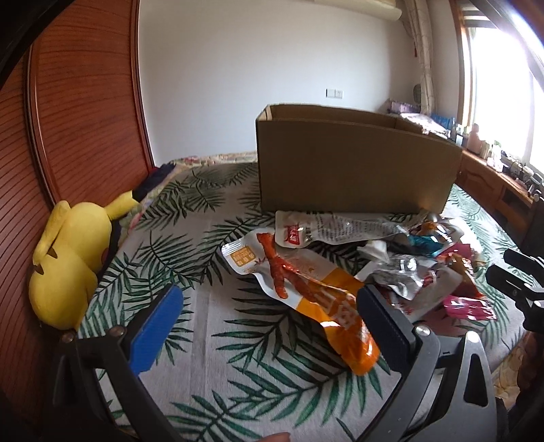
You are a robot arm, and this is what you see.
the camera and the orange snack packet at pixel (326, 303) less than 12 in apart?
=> yes
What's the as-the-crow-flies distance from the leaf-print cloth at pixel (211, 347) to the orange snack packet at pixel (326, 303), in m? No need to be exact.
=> about 0.10 m
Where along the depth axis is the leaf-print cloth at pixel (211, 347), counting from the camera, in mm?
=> about 136 mm
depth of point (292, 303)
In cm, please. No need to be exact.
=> about 15 cm
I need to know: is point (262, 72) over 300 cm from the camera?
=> no
